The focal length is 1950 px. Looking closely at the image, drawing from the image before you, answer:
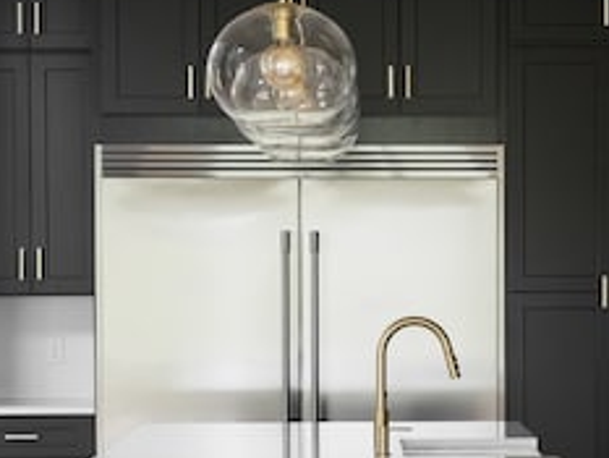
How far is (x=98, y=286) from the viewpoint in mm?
7392

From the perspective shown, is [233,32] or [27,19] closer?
[233,32]

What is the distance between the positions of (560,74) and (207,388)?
5.90 ft

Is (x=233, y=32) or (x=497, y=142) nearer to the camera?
(x=233, y=32)

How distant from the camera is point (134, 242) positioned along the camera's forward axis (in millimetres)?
7400

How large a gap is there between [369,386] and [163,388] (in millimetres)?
778

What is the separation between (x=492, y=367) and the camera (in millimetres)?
7332

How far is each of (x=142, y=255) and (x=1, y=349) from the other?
3.27 ft

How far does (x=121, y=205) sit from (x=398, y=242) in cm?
105

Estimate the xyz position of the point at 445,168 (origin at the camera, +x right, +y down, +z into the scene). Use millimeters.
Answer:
(535, -228, 7389)

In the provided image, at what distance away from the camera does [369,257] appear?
735 centimetres

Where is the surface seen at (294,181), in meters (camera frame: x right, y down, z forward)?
(-0.04, -0.18, 7.36)

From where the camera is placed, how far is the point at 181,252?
7385 mm

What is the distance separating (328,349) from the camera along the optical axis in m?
7.35

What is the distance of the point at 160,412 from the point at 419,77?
1.60 m

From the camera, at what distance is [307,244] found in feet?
24.1

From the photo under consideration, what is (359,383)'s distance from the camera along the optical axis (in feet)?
24.1

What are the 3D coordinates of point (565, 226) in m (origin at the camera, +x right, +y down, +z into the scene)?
(1.00, -0.01, 7.42)

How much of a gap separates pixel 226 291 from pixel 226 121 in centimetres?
64

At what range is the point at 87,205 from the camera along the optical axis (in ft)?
25.3
